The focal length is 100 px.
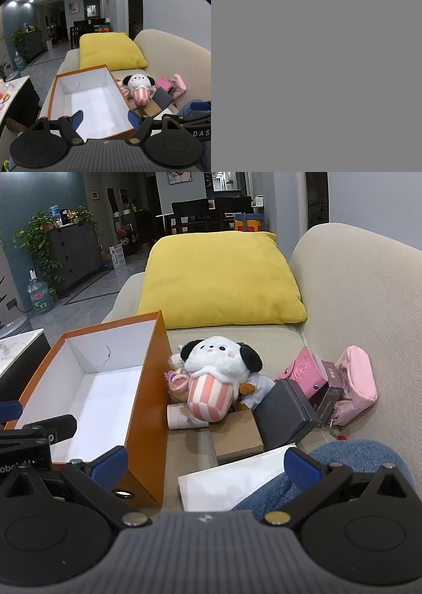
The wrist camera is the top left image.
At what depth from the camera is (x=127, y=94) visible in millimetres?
350

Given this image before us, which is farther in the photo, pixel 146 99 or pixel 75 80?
pixel 75 80

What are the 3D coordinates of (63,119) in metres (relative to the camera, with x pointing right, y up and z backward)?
(-0.046, -0.029, -0.091)

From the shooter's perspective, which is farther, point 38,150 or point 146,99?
point 146,99

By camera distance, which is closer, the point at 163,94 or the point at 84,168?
the point at 84,168

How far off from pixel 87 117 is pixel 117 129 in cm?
11.8

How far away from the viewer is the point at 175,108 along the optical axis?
37.9cm

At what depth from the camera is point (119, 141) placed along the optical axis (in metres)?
0.062

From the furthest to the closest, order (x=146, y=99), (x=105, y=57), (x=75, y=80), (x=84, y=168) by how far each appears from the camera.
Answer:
(x=105, y=57) > (x=75, y=80) > (x=146, y=99) > (x=84, y=168)

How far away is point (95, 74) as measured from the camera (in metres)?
0.428

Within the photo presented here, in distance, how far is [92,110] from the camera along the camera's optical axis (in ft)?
1.224

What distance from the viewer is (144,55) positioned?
0.646 m

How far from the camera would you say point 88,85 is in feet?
1.478

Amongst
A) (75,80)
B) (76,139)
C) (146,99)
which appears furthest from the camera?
(75,80)

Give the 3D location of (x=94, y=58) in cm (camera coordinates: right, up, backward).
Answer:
(-8.8, 19.9, -59.5)

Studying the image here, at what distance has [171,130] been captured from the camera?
0.216 feet

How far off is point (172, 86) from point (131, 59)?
1.150 ft

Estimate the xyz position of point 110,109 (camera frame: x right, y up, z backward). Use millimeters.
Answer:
(5, -69, -376)

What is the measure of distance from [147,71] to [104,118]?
0.438 m

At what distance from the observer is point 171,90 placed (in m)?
0.354

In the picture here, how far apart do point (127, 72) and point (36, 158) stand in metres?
0.599

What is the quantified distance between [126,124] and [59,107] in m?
0.247

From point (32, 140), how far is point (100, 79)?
410 mm
